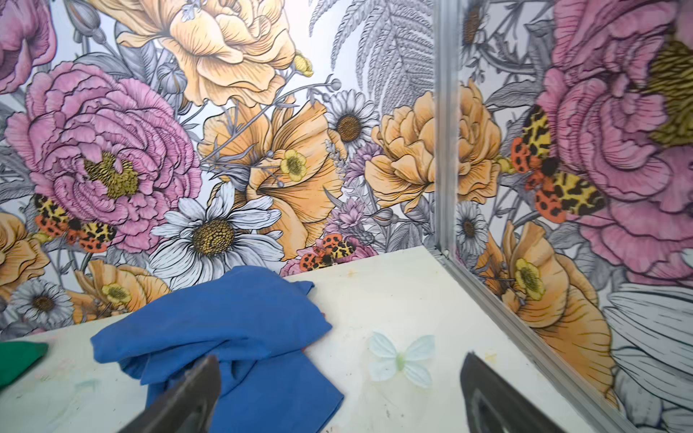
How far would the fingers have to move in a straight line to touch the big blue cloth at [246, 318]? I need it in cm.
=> 30.3
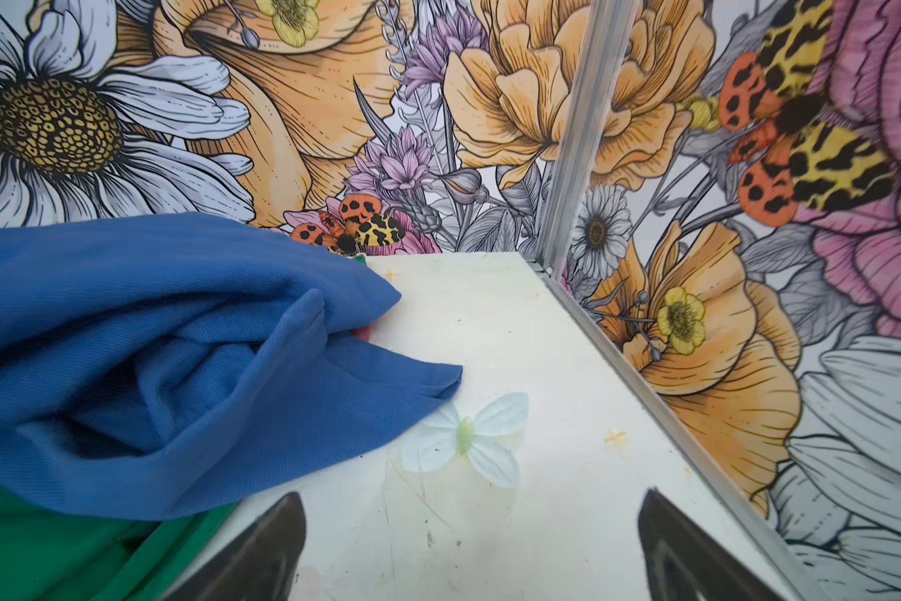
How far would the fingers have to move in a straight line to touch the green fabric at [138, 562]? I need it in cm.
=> 18.1
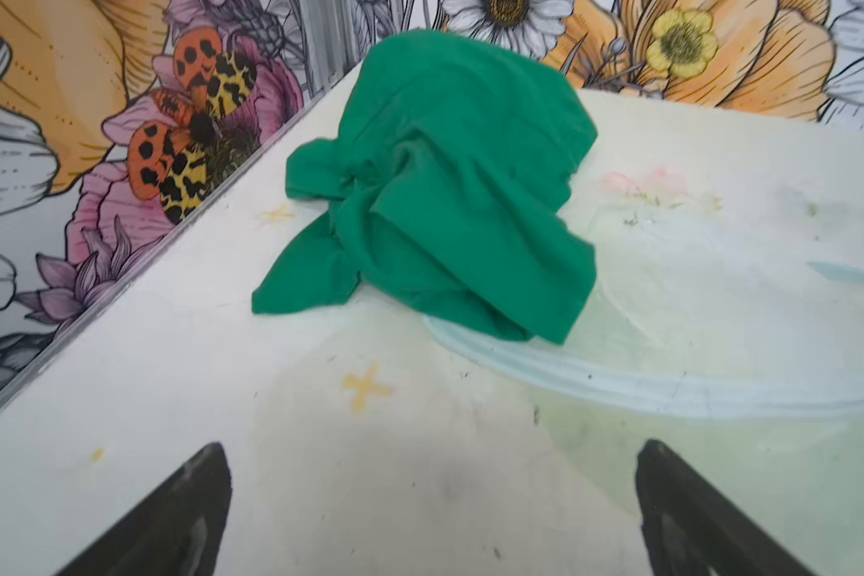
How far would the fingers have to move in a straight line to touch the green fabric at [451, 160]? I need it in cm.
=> 13.8
